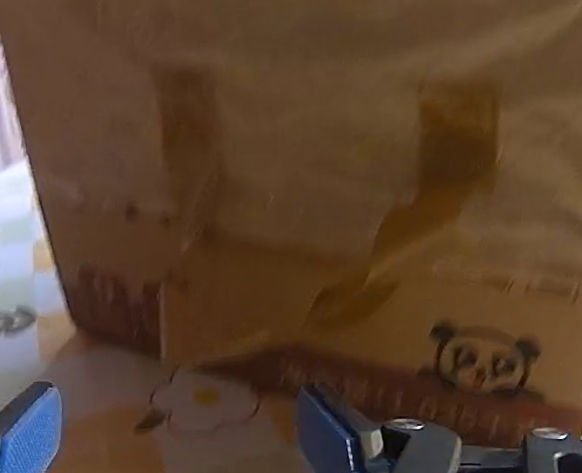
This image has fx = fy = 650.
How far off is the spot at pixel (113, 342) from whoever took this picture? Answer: 36.9 cm
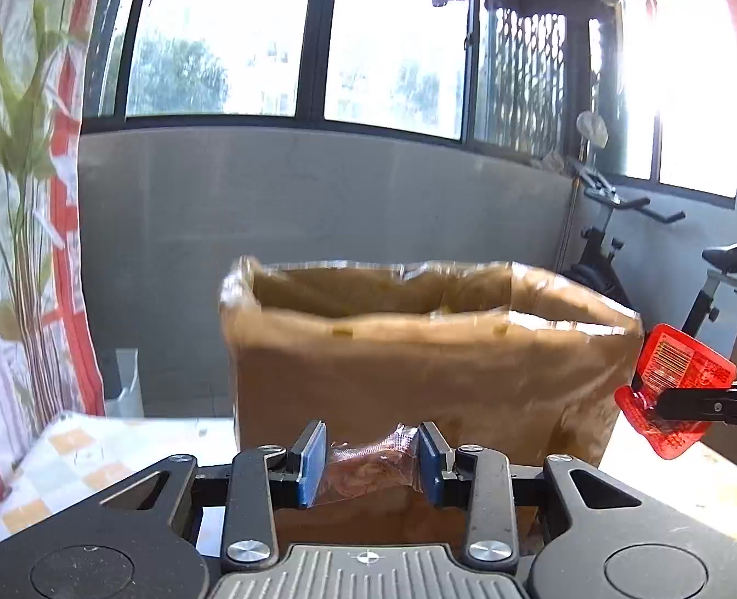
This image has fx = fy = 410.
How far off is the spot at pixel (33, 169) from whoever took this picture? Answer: 41.1 cm
